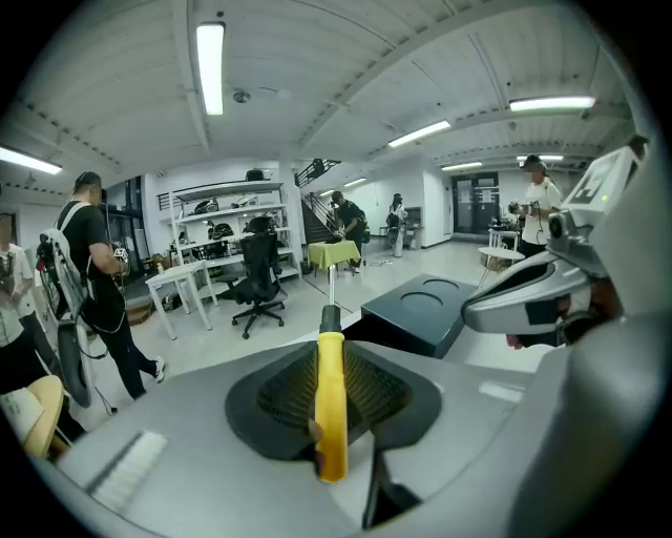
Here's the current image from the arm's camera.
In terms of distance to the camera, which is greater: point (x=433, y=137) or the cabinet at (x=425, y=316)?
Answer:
Point (x=433, y=137) sits farther back.
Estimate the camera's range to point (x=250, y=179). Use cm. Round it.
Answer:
Maybe 233 cm.
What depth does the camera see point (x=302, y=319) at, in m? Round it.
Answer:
Looks like 1.73 m.
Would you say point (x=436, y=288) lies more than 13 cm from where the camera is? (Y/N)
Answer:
Y
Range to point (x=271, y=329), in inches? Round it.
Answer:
It's about 62 in away.
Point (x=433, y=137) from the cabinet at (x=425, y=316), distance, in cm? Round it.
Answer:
My estimate is 441 cm.
